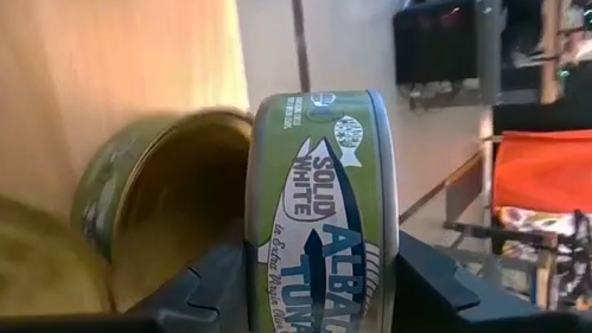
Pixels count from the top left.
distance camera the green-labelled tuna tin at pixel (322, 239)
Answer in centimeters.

Somewhere near 8.2 cm.

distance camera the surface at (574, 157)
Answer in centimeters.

Somewhere near 383.3 cm.

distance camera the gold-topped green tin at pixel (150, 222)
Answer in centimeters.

Somewhere near 14.8 cm.

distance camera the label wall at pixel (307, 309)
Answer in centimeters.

Somewhere near 8.3 cm.

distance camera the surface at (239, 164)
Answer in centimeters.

Somewhere near 16.1 cm.

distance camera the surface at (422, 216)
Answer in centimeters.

Somewhere near 306.3 cm.

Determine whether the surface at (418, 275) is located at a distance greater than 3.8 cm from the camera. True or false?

true

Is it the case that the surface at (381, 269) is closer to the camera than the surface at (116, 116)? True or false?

true

